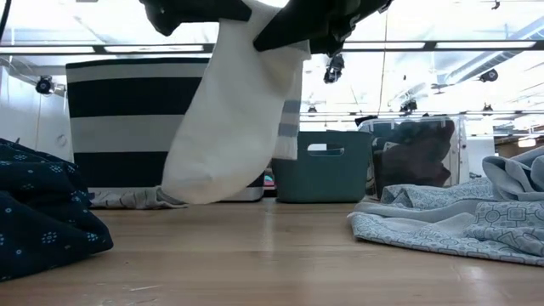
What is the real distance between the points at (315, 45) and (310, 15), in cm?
5.9
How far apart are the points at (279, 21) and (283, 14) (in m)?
0.008
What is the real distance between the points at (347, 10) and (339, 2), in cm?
2.8
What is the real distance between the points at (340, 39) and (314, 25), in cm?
10.1
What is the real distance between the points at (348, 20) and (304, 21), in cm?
4.9
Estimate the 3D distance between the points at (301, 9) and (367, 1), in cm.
6.5
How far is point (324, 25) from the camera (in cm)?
24.8
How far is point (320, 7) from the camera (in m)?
0.245
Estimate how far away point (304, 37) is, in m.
0.274
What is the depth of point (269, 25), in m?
0.279
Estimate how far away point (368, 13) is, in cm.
28.4
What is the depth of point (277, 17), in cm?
27.3
